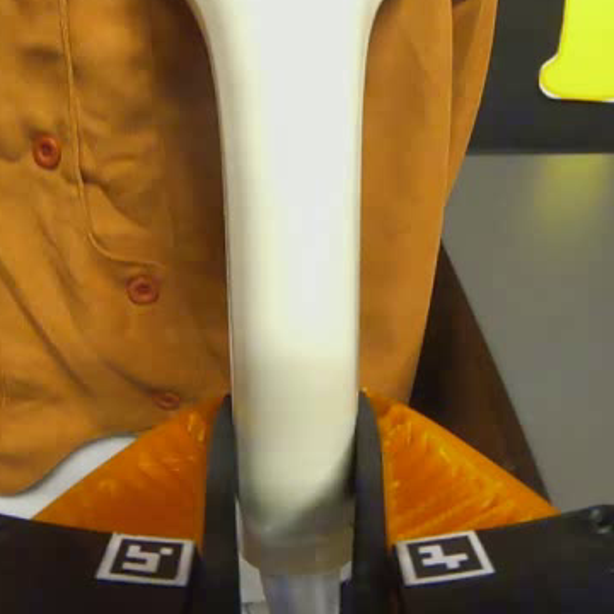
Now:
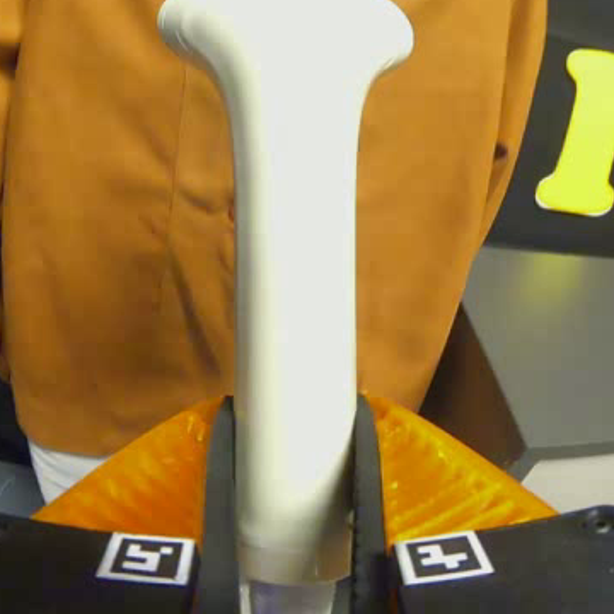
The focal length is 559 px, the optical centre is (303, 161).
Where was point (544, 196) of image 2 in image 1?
[551, 85]
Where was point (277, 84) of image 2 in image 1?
moved
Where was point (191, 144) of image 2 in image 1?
out of view
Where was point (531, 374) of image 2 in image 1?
[575, 391]
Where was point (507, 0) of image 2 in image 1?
out of view
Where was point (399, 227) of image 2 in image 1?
hidden
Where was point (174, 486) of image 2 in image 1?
on the gripper
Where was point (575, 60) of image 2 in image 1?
out of view
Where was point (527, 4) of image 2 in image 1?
out of view
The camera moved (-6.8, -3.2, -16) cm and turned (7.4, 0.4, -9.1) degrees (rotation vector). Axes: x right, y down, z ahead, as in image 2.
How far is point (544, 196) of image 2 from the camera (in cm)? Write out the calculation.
In image 1: (551, 85)
Lens distortion: too large to triangulate
Estimated depth ≈ 87.4 cm
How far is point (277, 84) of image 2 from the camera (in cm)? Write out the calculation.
In image 1: it moved, so can't triangulate
Estimated depth ≈ 13.5 cm
